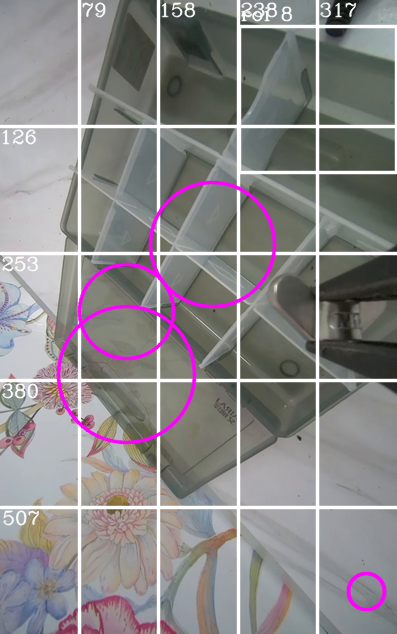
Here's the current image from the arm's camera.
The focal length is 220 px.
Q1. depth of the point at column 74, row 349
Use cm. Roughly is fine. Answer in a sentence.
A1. From the lens, the point at column 74, row 349 is about 37 centimetres away.

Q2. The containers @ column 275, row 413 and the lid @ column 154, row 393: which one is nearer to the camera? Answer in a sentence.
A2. In this photo, of the containers @ column 275, row 413 and the lid @ column 154, row 393, the one closer to the camera is the containers.

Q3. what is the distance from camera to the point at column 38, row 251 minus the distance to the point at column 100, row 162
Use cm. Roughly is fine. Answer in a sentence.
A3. How much farther the point at column 38, row 251 is than the point at column 100, row 162 from the camera: 15 centimetres.

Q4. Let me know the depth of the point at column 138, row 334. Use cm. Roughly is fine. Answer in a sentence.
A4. The photo places the point at column 138, row 334 at a depth of 29 centimetres.

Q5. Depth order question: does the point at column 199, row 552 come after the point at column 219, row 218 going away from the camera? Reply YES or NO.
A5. YES.

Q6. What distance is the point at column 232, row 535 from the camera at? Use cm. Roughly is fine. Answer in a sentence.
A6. The depth of the point at column 232, row 535 is 28 centimetres.

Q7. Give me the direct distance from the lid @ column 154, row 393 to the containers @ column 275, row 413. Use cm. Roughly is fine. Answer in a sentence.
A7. The containers @ column 275, row 413 lie at a distance from the lid @ column 154, row 393 of about 16 centimetres.

